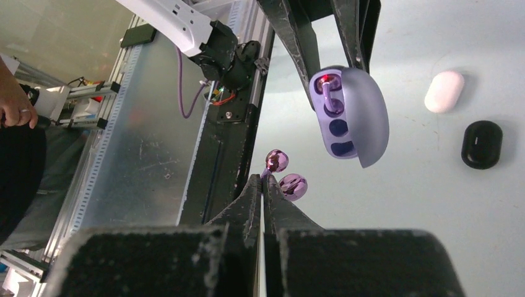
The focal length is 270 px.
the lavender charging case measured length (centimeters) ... 6
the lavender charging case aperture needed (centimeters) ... 4
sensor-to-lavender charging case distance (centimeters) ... 15
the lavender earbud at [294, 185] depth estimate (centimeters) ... 15
